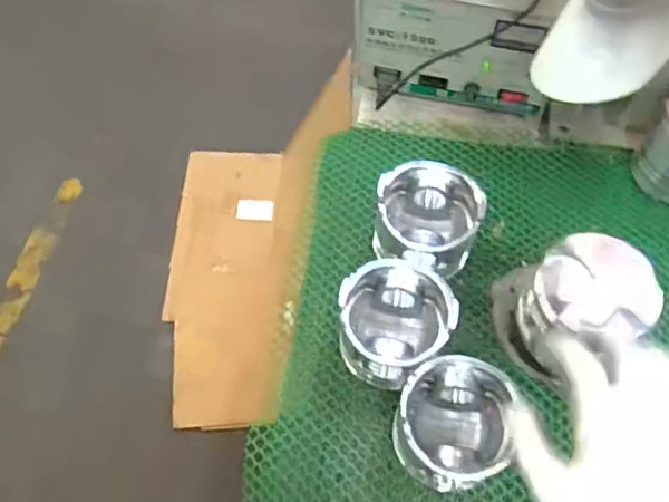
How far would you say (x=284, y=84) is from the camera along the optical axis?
2347mm

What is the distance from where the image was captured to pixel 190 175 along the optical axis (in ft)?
5.133

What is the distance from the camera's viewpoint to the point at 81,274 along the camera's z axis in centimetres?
153.8

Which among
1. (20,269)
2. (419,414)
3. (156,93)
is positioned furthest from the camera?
(156,93)

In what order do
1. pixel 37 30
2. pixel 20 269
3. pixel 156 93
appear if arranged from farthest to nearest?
pixel 156 93 > pixel 37 30 > pixel 20 269

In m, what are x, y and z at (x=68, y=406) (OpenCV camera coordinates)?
(-0.639, 0.374, 1.528)

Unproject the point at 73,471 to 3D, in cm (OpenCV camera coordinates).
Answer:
(-62.1, 52.3, 150.9)

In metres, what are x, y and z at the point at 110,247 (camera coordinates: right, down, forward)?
(-0.549, -0.010, 1.561)

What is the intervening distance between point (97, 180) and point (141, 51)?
0.471 m

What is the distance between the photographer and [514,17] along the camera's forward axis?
1.933 ft

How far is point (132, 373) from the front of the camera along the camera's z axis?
5.241 feet

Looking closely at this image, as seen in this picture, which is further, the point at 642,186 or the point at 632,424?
the point at 642,186

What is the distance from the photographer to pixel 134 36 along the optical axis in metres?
2.031

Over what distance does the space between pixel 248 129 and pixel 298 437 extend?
1.873 meters

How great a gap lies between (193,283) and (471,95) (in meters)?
0.957

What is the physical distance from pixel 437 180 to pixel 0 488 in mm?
1344

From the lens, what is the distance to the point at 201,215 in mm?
1556

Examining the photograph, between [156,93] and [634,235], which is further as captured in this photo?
[156,93]

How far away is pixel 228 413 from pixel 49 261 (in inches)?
22.60

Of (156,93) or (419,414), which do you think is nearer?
(419,414)

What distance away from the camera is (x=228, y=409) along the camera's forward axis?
133.2 cm

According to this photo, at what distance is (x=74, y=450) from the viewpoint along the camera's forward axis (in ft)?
4.997

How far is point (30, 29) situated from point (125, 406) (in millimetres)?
1045
